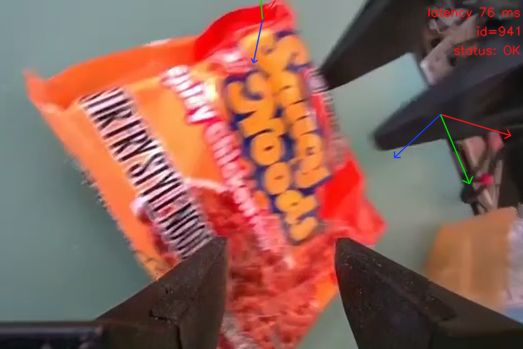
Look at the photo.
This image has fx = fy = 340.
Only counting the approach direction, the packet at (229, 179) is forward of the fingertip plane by 20 millimeters.
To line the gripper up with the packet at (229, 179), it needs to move 18 millimeters to the left.
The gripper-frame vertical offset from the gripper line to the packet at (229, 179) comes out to 18 millimeters up.
